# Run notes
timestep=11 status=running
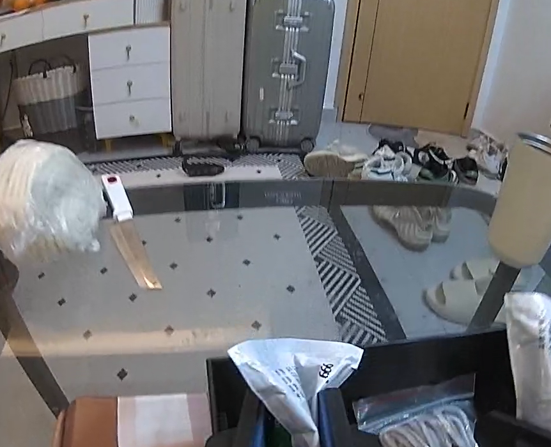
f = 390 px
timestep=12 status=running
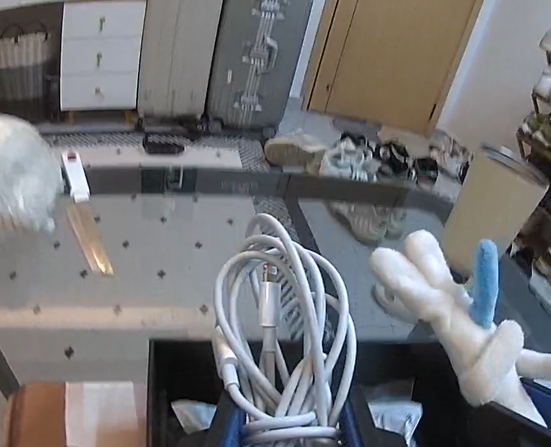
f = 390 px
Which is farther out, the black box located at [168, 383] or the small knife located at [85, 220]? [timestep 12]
The small knife

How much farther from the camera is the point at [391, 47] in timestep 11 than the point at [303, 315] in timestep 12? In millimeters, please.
1871 mm

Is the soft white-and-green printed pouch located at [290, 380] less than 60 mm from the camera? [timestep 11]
No

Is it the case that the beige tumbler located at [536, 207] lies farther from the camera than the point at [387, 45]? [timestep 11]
No

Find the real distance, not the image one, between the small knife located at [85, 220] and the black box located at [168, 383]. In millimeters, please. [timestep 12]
237 mm

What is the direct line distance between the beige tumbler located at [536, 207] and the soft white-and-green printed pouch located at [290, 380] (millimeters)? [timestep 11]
328 mm

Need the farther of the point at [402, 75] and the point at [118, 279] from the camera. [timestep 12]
The point at [402, 75]

